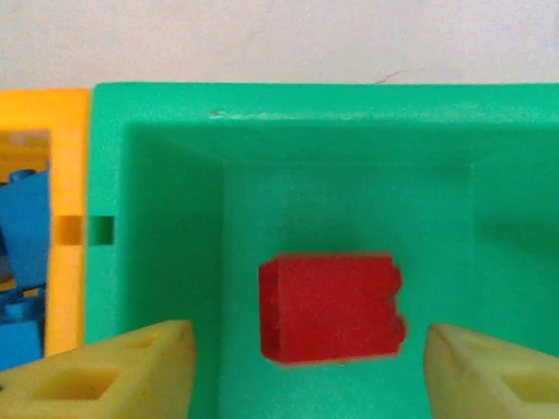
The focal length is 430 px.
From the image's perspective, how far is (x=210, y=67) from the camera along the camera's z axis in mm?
180

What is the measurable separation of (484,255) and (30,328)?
14.6 centimetres

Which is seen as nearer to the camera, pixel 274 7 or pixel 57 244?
pixel 57 244

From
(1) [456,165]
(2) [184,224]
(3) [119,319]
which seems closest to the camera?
(3) [119,319]

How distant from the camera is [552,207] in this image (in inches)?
3.89

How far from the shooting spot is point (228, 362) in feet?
0.577

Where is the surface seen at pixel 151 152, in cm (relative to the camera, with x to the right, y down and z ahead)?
(-3.3, -1.5, 11.1)

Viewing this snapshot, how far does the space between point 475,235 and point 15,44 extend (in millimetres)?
212

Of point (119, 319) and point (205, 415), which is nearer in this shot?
point (119, 319)

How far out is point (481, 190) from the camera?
5.90 inches

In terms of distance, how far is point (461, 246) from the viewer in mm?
160

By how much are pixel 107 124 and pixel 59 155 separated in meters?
0.015

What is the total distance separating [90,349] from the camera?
0.262 feet

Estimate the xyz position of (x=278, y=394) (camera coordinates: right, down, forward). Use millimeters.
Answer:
(0, 73, 173)

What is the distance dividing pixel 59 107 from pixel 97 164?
0.018 metres

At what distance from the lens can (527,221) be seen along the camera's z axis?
11.3cm

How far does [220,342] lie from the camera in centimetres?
17.4

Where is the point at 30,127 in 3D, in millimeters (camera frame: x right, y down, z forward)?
(-61, -20, 107)

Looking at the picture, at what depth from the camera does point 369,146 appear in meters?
0.120

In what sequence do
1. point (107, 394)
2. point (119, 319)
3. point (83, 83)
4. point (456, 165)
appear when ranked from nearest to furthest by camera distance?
point (107, 394)
point (119, 319)
point (456, 165)
point (83, 83)

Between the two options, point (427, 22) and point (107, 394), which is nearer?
point (107, 394)

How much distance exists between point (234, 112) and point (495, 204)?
9.2 centimetres

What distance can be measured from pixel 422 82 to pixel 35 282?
0.529 feet
